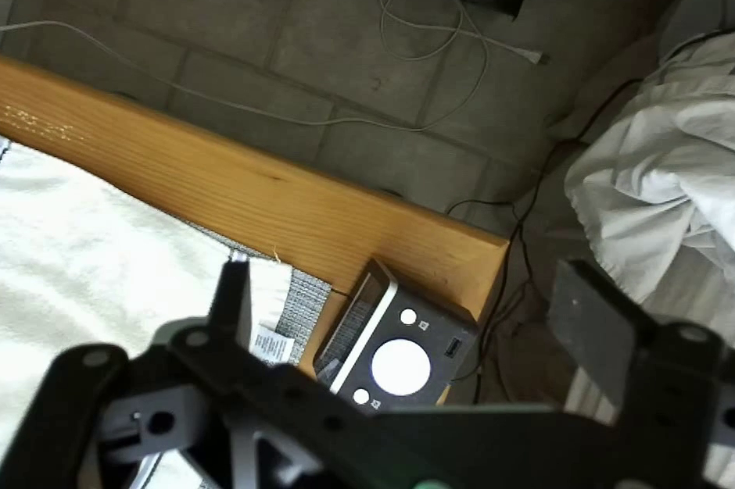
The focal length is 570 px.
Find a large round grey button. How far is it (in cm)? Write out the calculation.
Pixel: (399, 366)
Endpoints: (376, 383), (424, 351)
Span in pixels = √((424 - 376)² + (383 - 351)²) = 58 px
Real span ≈ 4.0 cm
Depth = focal length · real span / span in pixels = 570 · 4.0 / 58 = 39.3 cm
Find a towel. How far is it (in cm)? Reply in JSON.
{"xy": [44, 265], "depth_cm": 48.2}
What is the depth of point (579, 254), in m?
0.87
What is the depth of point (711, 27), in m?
0.62
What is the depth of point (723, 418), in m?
0.11
